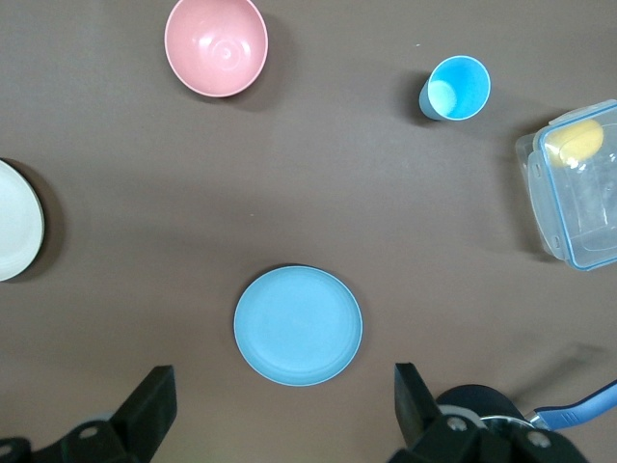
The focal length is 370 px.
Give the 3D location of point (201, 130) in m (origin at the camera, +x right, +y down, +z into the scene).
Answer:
(-0.164, -0.152, 0.554)

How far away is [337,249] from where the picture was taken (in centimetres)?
58.1

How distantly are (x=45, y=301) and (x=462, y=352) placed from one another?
68.8 cm

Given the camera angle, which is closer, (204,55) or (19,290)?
(204,55)

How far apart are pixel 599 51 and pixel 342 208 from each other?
0.422 metres

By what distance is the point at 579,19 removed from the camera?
1.692ft

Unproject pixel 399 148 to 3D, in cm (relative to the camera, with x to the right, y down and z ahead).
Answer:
(13.2, -12.6, 55.2)

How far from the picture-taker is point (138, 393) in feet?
0.410

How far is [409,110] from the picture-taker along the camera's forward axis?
54.2cm

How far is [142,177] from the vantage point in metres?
0.568

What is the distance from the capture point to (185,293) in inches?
23.63

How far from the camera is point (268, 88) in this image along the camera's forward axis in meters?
0.541

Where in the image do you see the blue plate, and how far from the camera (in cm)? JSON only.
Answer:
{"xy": [300, 327], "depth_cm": 60.3}

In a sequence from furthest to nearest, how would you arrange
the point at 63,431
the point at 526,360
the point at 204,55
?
the point at 63,431 > the point at 526,360 > the point at 204,55

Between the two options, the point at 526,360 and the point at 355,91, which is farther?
the point at 526,360

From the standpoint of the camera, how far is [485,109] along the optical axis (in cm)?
54.0

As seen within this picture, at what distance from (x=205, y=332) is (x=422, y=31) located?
56.4 centimetres

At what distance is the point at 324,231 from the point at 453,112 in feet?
0.827
